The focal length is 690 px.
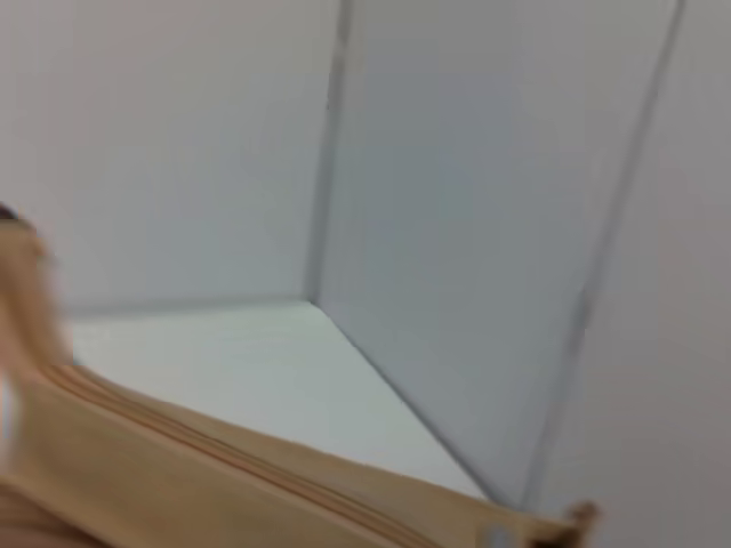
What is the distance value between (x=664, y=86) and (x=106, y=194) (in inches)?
21.24

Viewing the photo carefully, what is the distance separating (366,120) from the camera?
712 mm

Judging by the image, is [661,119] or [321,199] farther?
[321,199]

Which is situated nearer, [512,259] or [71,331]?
[512,259]

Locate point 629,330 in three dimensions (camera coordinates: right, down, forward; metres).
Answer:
(0.165, 0.035, 0.447)

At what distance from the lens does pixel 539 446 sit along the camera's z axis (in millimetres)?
529

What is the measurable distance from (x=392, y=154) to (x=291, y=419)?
27.1cm

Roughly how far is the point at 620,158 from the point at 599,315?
105mm

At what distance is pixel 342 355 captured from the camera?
767 mm

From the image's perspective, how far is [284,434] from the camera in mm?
626

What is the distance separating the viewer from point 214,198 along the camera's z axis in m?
0.77

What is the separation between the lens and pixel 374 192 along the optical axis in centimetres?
70.7

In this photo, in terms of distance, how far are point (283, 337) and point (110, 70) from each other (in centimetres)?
32.7

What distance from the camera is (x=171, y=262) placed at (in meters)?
0.78

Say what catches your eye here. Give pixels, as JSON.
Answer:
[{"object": "zipper tape", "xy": [252, 467]}]

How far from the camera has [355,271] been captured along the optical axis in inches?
29.56

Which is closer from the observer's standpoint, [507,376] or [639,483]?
[639,483]

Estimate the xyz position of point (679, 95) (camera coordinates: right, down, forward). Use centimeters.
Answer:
(18.0, -10.6, 41.0)
